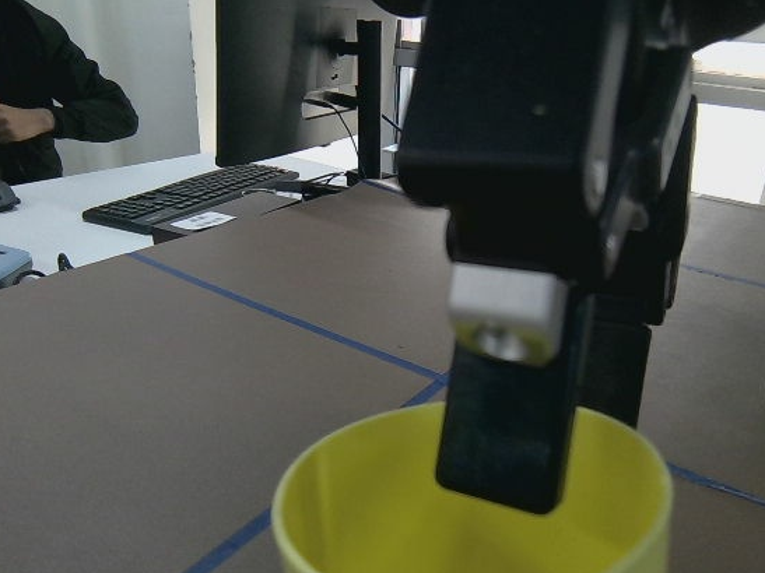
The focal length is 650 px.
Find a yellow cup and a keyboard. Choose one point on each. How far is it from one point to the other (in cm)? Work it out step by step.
Yellow cup: at (397, 561), depth ≈ 14.9 cm
Keyboard: at (136, 213), depth ≈ 102.5 cm
Gap in the image plane ≈ 50.9 cm
Depth gap = 102.5 − 14.9 = 87.6 cm
Total distance = √(gap in the image plane² + depth gap²) = √(50.9² + 87.6²) = 101.3 cm
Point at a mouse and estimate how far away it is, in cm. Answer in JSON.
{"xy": [0, 194], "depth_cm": 102.7}
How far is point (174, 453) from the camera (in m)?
0.401
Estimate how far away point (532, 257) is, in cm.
10.2
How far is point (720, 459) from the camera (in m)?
0.432
